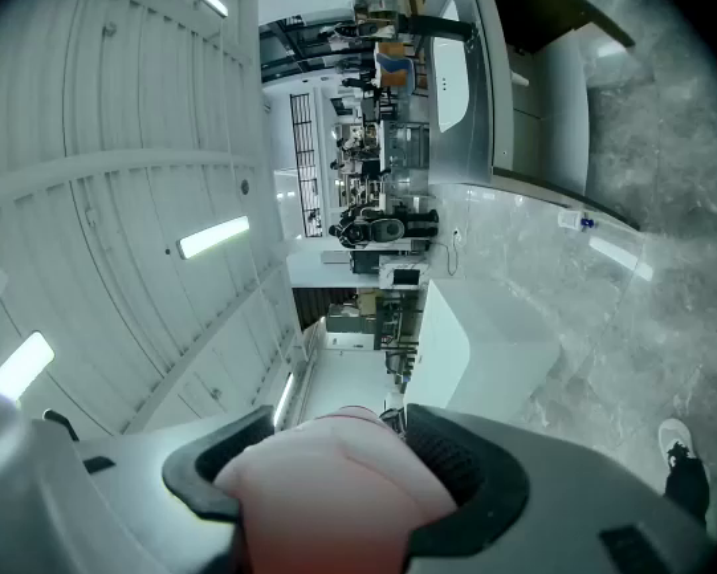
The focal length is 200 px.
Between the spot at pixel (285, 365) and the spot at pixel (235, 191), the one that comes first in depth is the spot at pixel (235, 191).
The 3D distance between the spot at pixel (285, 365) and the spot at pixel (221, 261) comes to 7.4 feet.
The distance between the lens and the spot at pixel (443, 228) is 8.4 feet.
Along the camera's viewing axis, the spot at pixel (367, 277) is 13.8 feet out.
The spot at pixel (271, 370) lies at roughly 10.9 feet from the camera.
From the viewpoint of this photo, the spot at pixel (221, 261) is 7.3 feet away.
